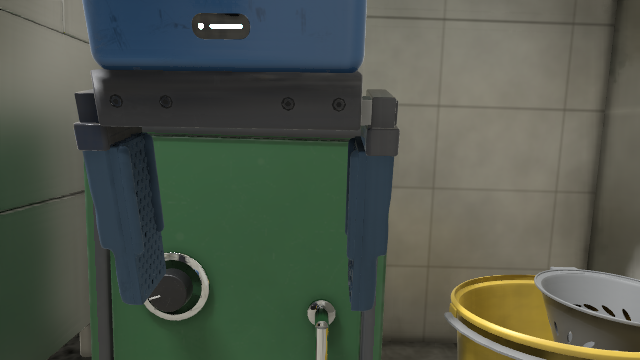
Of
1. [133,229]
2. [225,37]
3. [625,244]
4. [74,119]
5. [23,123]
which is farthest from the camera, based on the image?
[625,244]

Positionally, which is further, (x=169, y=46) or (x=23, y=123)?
(x=23, y=123)

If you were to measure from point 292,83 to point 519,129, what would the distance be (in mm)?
955

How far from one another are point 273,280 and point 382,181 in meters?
0.431

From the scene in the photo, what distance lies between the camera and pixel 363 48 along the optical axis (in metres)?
0.133

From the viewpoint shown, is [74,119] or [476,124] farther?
[476,124]

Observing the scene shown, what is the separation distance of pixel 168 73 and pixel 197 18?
21 millimetres

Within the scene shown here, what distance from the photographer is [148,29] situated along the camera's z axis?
130mm

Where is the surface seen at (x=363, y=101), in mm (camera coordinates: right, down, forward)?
(16, -29, 147)

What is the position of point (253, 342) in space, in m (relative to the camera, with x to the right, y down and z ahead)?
(-0.096, 0.234, 0.563)

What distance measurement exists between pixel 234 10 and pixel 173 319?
527 mm

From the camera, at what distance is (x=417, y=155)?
3.125 feet

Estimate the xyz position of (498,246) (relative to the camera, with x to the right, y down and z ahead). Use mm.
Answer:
(448, 167, 982)

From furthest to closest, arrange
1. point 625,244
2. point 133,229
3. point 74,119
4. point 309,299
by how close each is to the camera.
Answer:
1. point 625,244
2. point 74,119
3. point 309,299
4. point 133,229

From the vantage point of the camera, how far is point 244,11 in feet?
0.416

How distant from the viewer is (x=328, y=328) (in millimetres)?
517

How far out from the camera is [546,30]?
3.020ft

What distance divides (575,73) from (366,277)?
1.008 meters

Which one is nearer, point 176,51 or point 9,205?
point 176,51

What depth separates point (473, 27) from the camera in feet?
3.012

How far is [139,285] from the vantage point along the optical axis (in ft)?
0.578

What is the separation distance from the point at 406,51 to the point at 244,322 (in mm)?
697

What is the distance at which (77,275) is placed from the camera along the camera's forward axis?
2.493ft
